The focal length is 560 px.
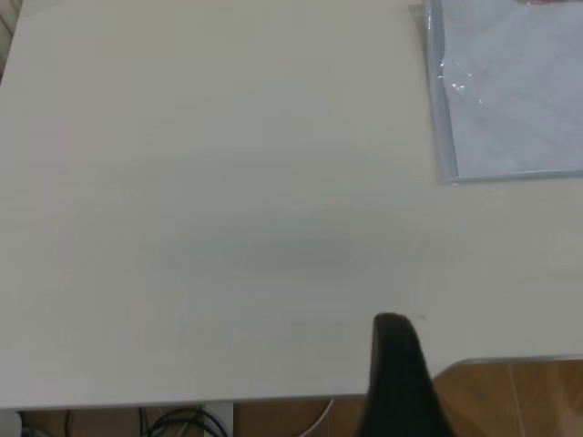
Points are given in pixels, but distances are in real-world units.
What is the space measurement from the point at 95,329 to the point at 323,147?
0.268m

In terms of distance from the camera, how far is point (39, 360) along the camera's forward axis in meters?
0.470

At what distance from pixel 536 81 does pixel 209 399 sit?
1.437 feet

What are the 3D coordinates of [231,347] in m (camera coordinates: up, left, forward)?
(-0.103, 0.055, 0.468)

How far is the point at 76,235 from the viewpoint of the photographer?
0.519 m

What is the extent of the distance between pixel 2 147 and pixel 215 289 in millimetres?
271

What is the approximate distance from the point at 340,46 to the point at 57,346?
40.5 centimetres

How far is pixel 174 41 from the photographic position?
615 millimetres

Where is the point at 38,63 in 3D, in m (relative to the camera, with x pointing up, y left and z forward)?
(0.175, 0.280, 0.609)

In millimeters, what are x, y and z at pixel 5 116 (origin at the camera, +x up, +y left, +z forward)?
(113, 301, 581)

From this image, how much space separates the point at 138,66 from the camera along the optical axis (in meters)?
0.601

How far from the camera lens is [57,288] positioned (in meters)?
0.497

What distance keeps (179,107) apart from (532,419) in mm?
1207

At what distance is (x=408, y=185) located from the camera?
0.527 metres

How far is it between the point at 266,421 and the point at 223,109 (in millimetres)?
941

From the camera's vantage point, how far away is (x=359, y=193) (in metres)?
0.526

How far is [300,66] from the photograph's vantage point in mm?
593

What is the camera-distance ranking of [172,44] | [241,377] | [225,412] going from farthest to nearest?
1. [225,412]
2. [172,44]
3. [241,377]

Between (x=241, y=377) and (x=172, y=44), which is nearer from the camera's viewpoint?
(x=241, y=377)

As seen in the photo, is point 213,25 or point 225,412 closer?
point 213,25

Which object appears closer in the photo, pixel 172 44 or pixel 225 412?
pixel 172 44

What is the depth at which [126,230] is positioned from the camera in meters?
0.518

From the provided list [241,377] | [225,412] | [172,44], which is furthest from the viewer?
[225,412]
